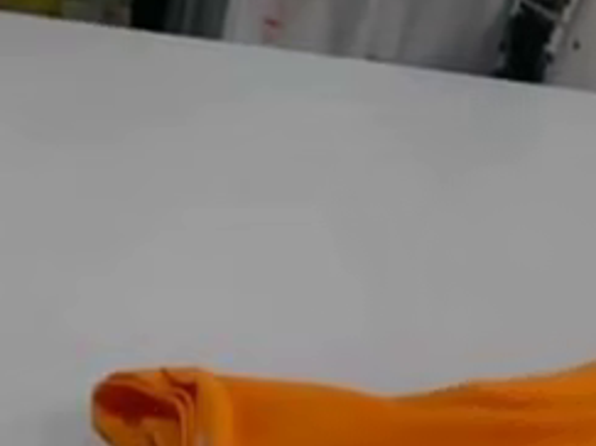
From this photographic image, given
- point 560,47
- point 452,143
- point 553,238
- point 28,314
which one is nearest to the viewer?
point 28,314

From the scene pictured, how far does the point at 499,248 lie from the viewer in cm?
43.0

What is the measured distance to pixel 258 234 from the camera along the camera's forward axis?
38.3 cm

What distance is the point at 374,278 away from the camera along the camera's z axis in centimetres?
37.3

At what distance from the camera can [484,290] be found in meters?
0.387

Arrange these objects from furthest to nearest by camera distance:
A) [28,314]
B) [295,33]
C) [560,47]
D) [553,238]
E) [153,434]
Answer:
[560,47], [295,33], [553,238], [28,314], [153,434]

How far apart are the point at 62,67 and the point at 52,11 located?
1.261 meters

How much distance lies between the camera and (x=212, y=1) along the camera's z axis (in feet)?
5.303

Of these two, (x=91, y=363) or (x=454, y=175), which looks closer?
(x=91, y=363)

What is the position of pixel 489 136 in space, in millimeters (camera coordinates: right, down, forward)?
(124, -56, 581)

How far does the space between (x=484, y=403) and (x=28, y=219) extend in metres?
0.201

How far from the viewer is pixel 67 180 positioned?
38.7 cm

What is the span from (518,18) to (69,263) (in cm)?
181.9

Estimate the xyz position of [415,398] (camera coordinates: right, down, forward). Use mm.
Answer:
(40, 60, 284)

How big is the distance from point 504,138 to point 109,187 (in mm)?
298

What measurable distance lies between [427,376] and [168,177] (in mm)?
173

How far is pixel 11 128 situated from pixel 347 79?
10.93 inches

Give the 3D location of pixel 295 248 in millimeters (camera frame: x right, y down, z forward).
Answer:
(-2, 12, 380)

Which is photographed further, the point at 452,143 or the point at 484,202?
the point at 452,143

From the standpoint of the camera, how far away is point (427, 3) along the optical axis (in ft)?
6.634

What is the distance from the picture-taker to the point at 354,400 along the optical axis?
27.1 centimetres

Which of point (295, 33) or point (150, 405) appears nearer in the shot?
point (150, 405)

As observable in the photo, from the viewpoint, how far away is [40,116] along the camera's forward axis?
447 millimetres
